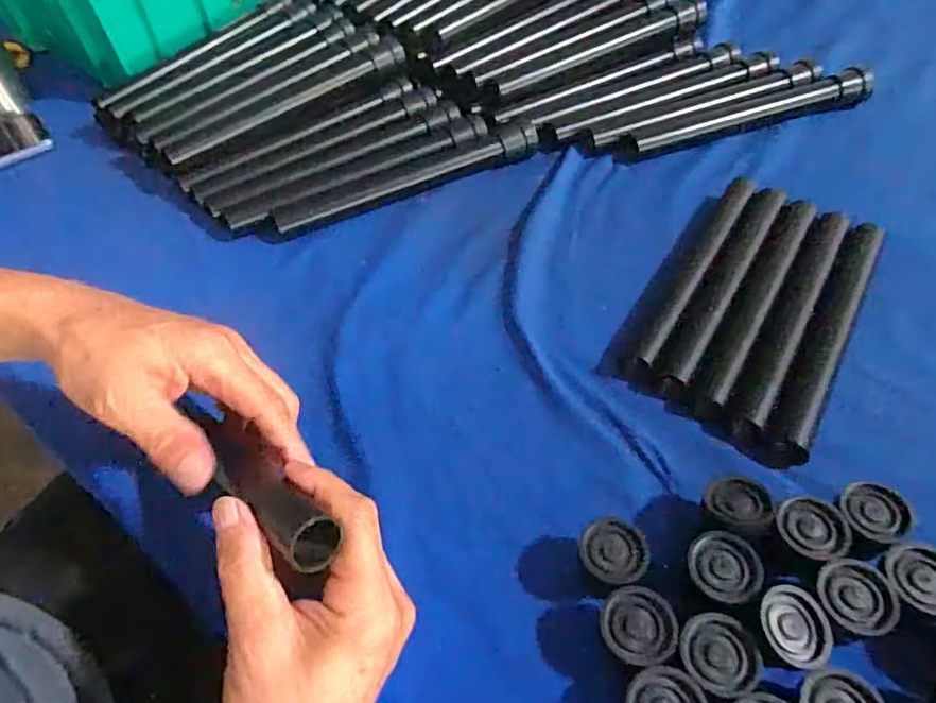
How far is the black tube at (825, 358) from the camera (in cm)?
41.9
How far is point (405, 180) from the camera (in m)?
0.54
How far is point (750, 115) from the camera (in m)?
0.57
